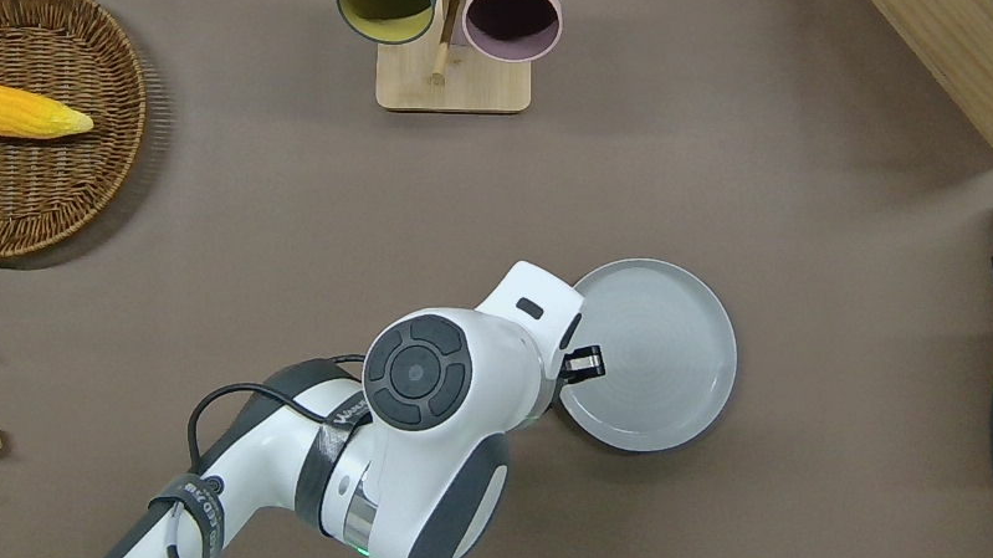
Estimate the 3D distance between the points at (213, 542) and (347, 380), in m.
0.13
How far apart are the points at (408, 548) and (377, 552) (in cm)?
2.4
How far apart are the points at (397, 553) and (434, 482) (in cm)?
5.1
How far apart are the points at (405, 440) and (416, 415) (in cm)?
1.8
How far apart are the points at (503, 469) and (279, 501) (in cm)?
15.4
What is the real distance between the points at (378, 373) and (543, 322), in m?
0.17
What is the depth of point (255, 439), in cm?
56.1
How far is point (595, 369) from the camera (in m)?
0.75
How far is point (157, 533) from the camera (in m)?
0.49
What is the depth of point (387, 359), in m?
0.52
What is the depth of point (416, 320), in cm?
53.3
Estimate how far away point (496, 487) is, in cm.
56.8
